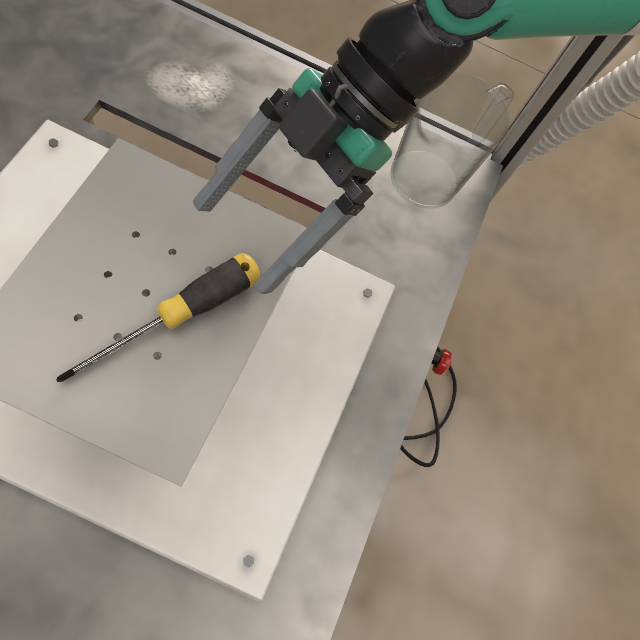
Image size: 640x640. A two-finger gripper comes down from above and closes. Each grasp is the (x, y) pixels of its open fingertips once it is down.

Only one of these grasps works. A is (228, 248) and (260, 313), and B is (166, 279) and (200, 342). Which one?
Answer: B

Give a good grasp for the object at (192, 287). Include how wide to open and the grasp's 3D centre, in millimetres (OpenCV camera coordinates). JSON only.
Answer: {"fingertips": [[149, 304], [175, 342]], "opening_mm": 46, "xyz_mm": [-145, 3, 528]}

